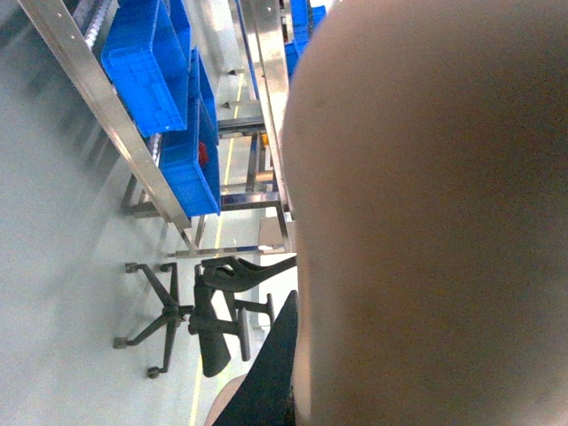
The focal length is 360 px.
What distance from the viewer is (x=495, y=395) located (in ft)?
0.168

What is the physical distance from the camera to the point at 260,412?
0.221 ft

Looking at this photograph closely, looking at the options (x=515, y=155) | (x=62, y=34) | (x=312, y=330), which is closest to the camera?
(x=515, y=155)

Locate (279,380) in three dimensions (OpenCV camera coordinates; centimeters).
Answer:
(-0.3, 3.3, 7.4)

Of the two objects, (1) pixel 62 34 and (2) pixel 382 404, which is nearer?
(2) pixel 382 404

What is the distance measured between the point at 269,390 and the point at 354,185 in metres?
0.046

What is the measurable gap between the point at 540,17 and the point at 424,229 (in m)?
0.028

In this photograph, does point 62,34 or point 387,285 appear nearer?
point 387,285

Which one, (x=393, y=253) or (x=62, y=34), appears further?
(x=62, y=34)

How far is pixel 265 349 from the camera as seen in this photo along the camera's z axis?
80 millimetres

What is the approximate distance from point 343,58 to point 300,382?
61 millimetres

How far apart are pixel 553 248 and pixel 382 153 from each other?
0.080 feet

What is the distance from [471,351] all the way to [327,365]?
24mm

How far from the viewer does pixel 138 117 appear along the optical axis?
1.102 m

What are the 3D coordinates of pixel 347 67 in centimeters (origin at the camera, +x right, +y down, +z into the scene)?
(0.8, -2.2, 5.1)

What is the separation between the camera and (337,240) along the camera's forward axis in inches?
2.18

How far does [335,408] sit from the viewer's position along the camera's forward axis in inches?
2.43

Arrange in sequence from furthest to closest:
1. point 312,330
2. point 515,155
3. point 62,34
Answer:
point 62,34, point 312,330, point 515,155

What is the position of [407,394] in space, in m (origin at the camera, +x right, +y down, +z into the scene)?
(0.018, 0.027, 0.055)

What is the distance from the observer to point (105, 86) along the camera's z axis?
102.8 centimetres

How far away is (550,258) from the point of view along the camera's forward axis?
45 mm

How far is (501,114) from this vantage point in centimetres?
4.3
